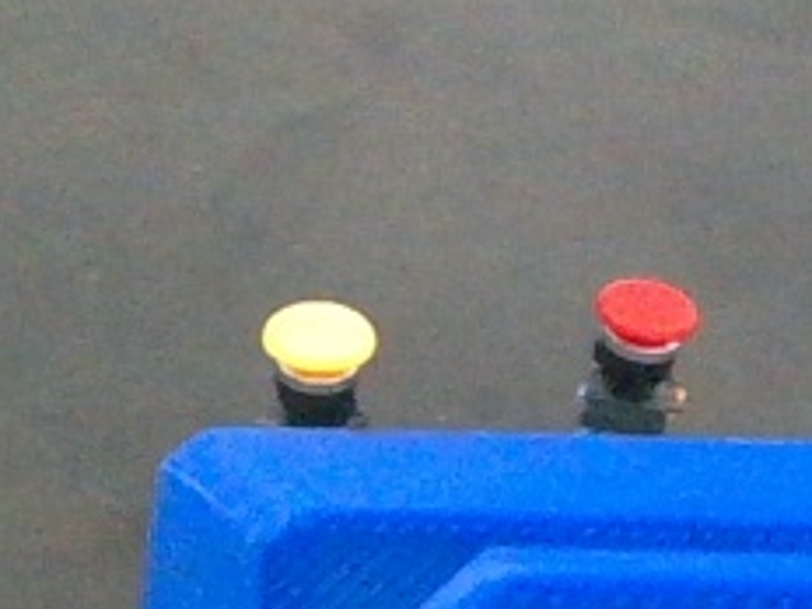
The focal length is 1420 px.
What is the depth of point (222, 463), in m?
0.070
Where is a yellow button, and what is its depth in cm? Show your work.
Pixel: (316, 344)
Edge pixels: (264, 344), (376, 344)
Span in the image = 376 - 264 = 112 px
Actual span ≈ 3.8 cm
Distance = focal length × actual span / span in the image = 1420 × 3.8 / 112 = 48.2 cm
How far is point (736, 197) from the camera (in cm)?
80.8
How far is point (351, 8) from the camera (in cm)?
99.2
